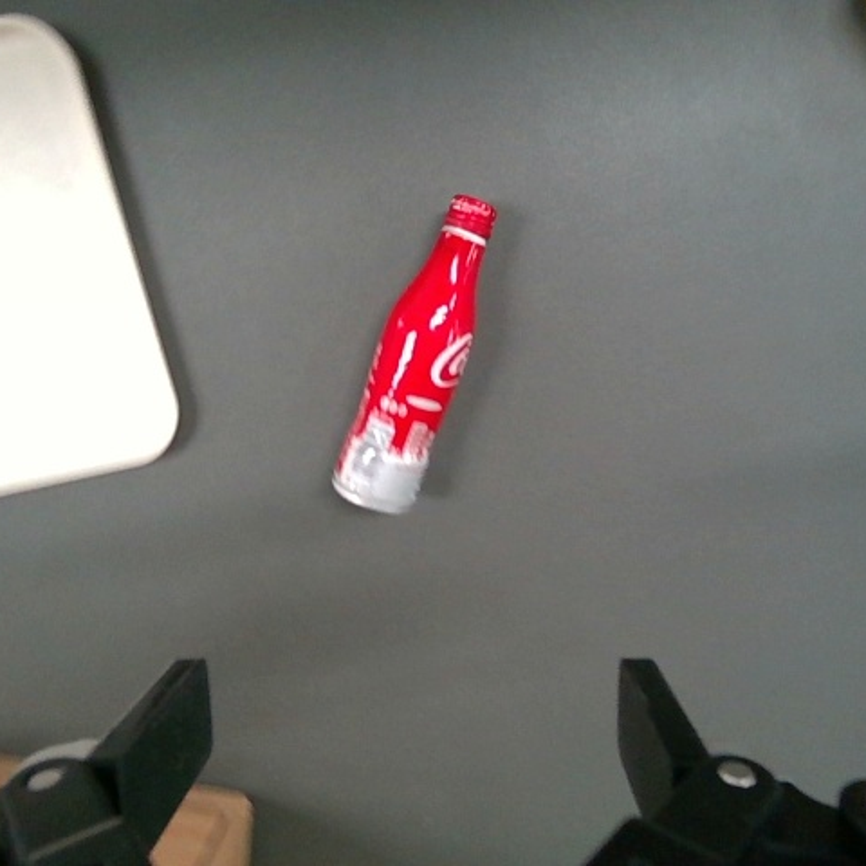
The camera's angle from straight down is 12 degrees.
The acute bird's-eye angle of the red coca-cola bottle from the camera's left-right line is 70 degrees.
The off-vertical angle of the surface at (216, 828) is 1 degree.
